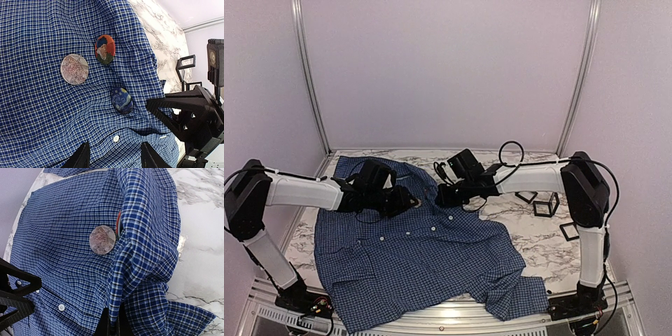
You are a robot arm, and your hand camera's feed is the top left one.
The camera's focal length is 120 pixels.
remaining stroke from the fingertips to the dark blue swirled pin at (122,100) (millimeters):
95
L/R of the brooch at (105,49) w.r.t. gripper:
left
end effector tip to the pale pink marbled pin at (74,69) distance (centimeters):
12
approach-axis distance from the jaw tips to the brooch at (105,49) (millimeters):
112
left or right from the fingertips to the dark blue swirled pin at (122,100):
right
